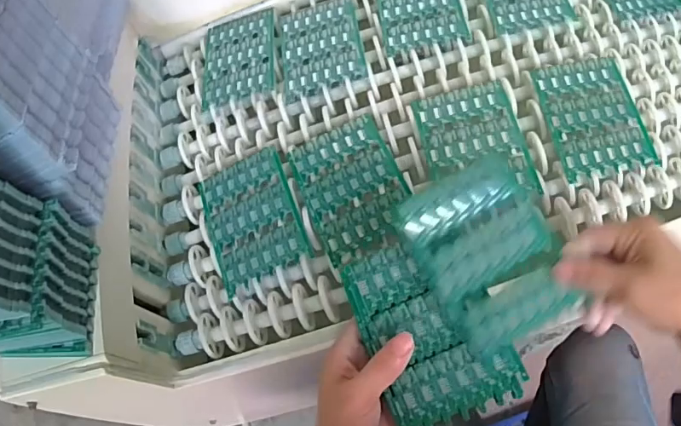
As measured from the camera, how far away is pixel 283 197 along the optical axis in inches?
18.87

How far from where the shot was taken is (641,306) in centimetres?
28.9

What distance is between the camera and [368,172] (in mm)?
464

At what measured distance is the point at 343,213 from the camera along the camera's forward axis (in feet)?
1.492

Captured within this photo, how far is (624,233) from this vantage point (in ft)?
1.010

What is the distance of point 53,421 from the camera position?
71.4 centimetres

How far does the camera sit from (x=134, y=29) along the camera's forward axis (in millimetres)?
574

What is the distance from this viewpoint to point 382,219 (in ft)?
1.450

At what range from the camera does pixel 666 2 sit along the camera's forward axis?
45.7cm
